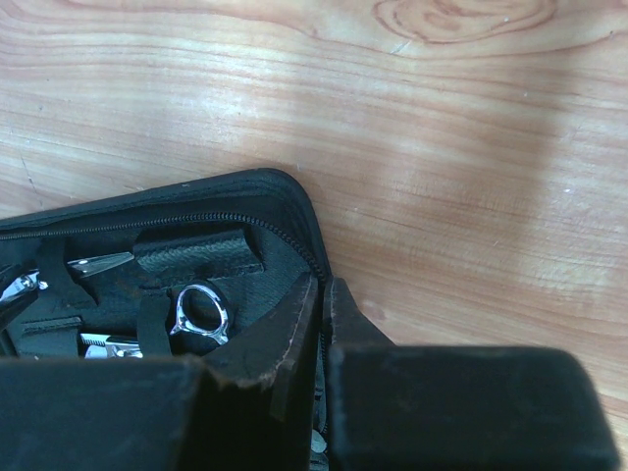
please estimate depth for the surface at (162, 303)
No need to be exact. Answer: 0.19 m
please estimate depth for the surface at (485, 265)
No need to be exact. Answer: 0.13 m
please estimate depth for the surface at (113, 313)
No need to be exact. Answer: 0.21 m
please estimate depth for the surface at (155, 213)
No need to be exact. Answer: 0.17 m
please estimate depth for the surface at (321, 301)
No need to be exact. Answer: 0.12 m
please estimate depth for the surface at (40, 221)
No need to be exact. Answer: 0.21 m
